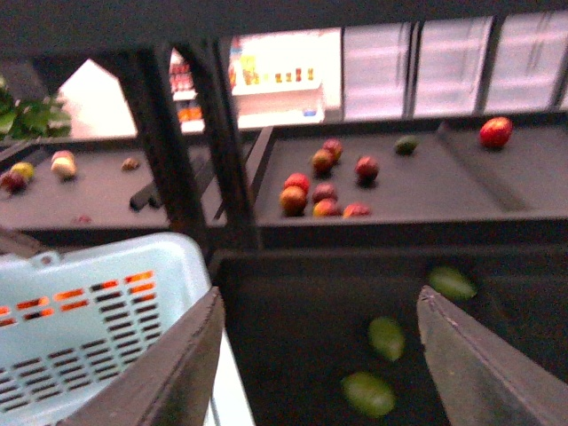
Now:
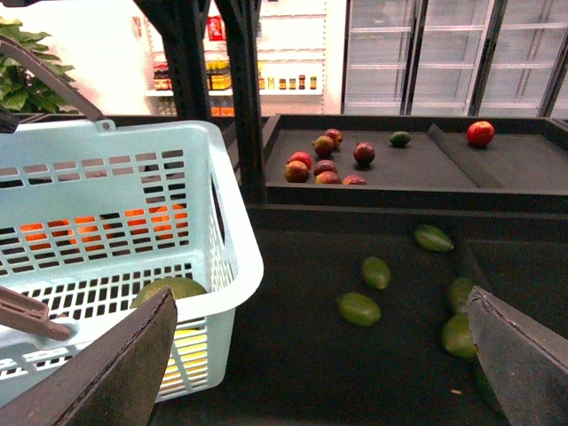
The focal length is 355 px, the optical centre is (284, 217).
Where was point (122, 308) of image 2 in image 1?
out of view
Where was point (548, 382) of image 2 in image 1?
on the gripper
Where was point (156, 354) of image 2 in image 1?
on the gripper
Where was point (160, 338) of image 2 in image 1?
on the gripper
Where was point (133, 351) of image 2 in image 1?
on the gripper
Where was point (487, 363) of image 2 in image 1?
on the gripper
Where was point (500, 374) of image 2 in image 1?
on the gripper
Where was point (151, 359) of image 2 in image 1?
on the gripper
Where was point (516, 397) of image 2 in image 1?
on the gripper
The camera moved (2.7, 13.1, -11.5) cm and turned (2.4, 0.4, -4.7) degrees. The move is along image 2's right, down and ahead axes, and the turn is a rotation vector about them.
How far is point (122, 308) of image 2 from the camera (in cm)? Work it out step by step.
In image 1: out of view, so can't triangulate
Depth by eye: about 43.0 cm
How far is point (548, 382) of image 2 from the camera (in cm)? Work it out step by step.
In image 1: it moves with the camera, so can't triangulate
Depth by eye: about 7.2 cm
